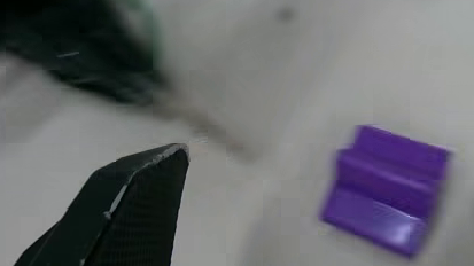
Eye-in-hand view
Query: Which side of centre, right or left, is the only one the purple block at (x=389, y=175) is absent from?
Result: Left.
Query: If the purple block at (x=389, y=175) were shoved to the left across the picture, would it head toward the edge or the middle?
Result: The middle.
